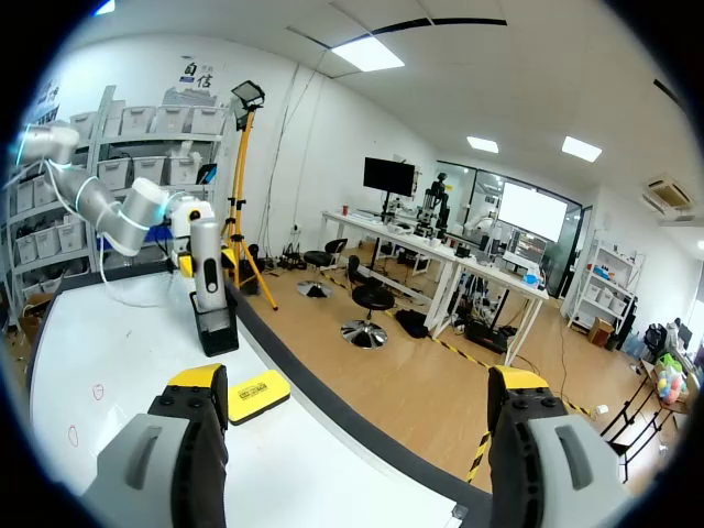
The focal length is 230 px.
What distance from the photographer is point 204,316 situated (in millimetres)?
307

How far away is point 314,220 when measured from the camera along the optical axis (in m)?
3.187

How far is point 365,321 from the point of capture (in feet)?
5.938

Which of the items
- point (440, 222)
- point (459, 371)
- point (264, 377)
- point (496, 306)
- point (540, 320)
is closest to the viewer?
point (264, 377)

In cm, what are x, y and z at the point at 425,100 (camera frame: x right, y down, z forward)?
(100.9, -253.1, 270.1)

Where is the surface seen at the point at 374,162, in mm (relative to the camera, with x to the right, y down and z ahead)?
(187, -1202, 2407)

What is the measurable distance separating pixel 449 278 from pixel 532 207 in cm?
98.2

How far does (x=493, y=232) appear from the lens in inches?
94.50

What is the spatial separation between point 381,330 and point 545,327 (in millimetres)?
2637

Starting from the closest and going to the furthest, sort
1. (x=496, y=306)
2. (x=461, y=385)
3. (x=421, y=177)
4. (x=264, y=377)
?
(x=264, y=377) → (x=461, y=385) → (x=496, y=306) → (x=421, y=177)

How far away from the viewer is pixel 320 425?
275mm

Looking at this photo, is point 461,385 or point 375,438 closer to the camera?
point 375,438

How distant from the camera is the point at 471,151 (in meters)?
4.370

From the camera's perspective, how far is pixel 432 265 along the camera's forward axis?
4002mm

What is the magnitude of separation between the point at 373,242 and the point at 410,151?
214.1 cm

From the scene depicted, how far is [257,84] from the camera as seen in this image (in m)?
1.799

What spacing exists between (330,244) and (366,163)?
1148 mm

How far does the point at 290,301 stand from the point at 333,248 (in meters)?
0.631

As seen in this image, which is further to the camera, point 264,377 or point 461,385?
point 461,385

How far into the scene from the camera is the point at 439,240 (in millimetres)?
2080

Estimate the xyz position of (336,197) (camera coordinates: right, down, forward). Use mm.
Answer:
(-327, -1075, 3347)

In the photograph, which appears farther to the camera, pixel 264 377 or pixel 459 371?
pixel 459 371

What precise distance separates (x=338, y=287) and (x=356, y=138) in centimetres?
235.0
